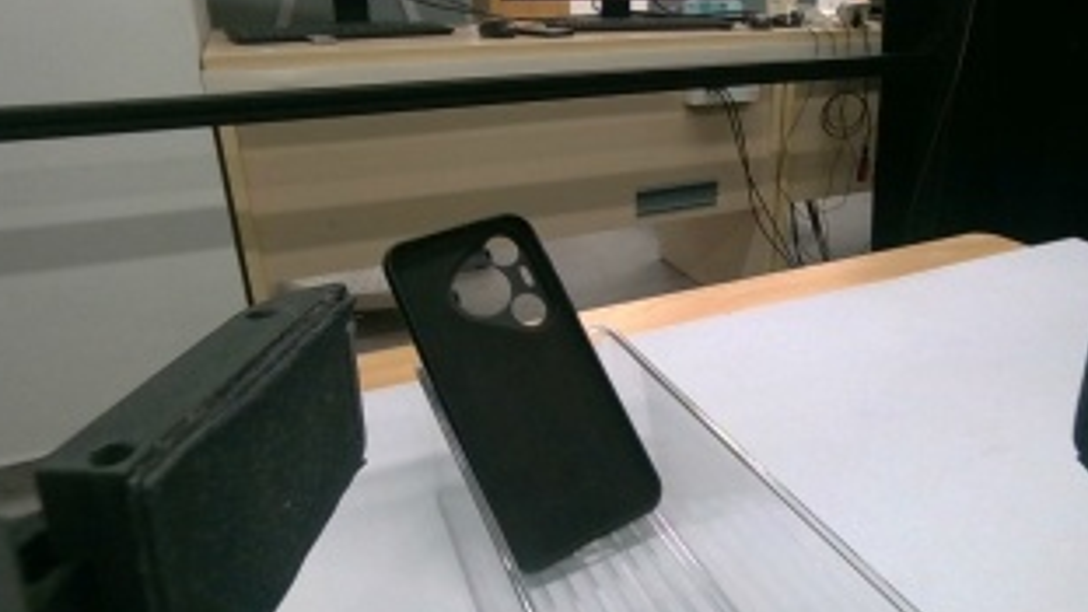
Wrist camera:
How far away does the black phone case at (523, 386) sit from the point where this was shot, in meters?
Around 0.358 meters

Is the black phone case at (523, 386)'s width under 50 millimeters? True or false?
False

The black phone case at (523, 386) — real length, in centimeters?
Around 16.4 centimeters

